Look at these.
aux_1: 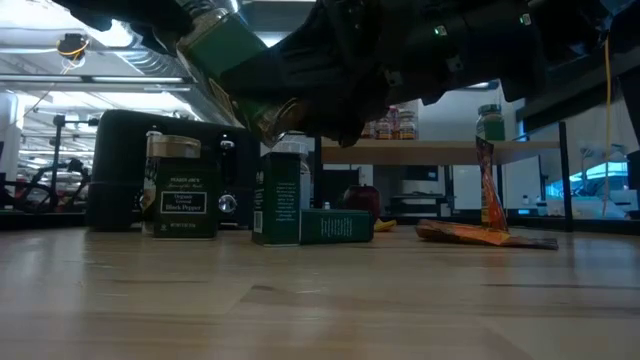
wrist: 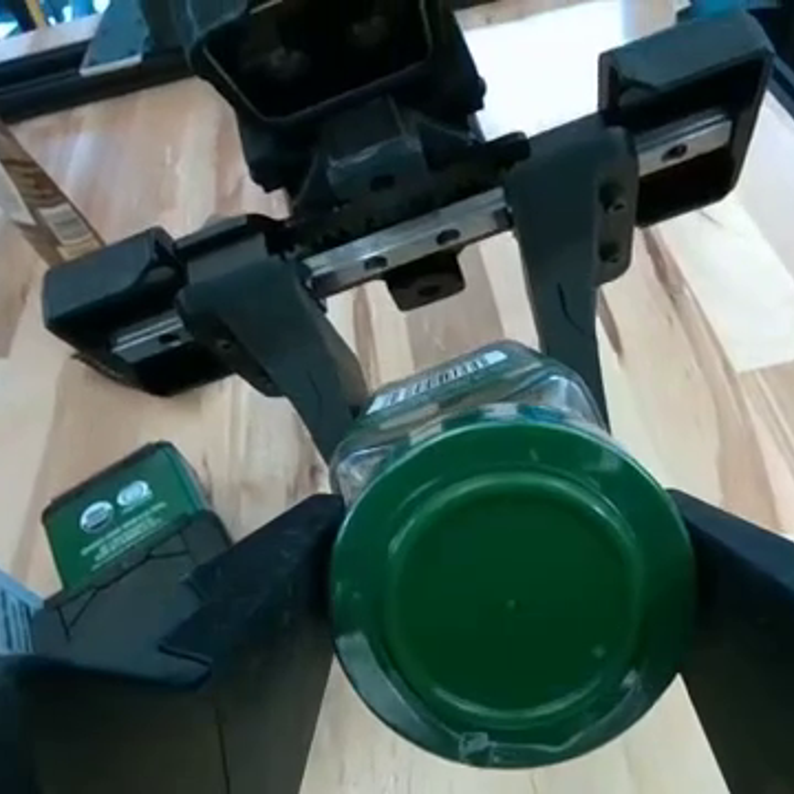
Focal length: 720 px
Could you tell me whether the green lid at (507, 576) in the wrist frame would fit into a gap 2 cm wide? No.
